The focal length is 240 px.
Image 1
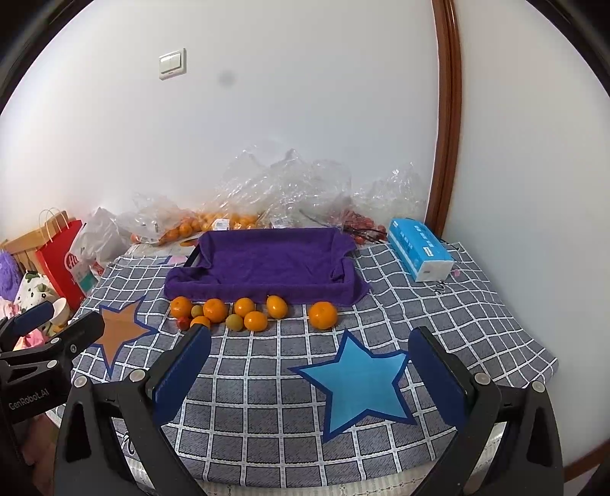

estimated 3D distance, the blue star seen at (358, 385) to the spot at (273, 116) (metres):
0.624
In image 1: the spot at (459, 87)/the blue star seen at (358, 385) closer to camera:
blue star seen at (358, 385)
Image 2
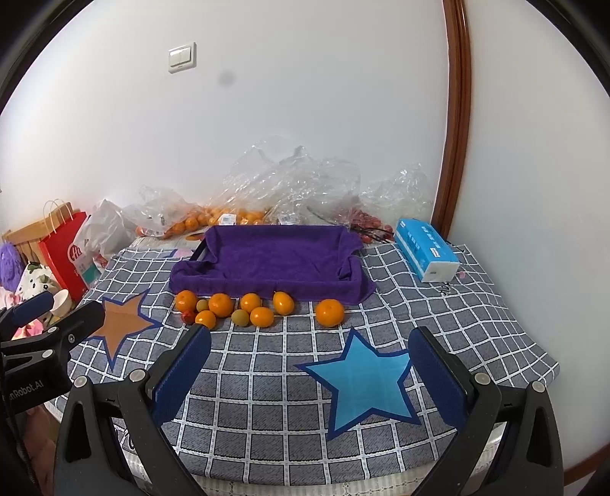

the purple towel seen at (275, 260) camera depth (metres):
0.484
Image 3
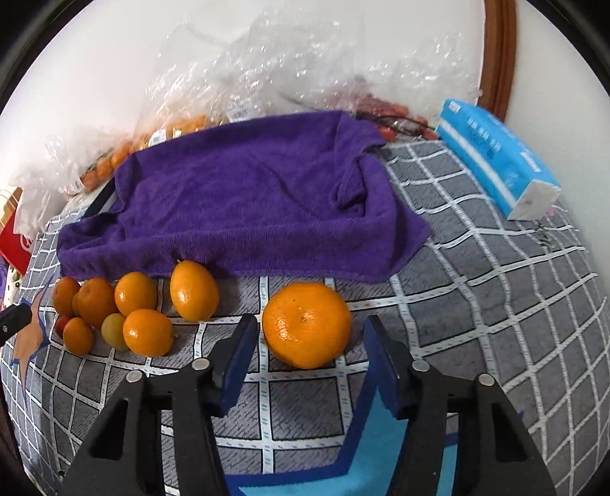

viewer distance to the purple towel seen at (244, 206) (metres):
0.193
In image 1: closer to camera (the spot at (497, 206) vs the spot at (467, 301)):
spot at (467, 301)
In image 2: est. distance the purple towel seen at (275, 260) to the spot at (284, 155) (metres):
0.310
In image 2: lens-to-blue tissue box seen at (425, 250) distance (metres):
0.413
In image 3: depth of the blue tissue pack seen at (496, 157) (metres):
0.154
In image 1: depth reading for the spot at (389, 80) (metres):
0.484
